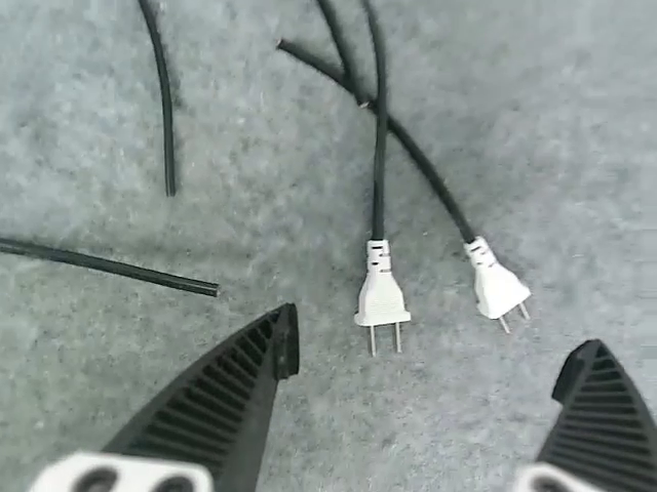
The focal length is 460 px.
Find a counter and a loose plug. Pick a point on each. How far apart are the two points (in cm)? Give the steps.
Counter: at (575, 123), depth ≈ 23.7 cm
Loose plug: at (382, 297), depth ≈ 21.3 cm
Gap across the image ≈ 13.2 cm
Depth gap = 23.7 - 21.3 = 2.4 cm
Total distance = √(gap across the image² + depth gap²) = √(13.2² + 2.4²) = 13.4 cm
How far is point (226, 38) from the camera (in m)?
0.188
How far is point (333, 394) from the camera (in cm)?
22.1
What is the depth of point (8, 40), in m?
0.168
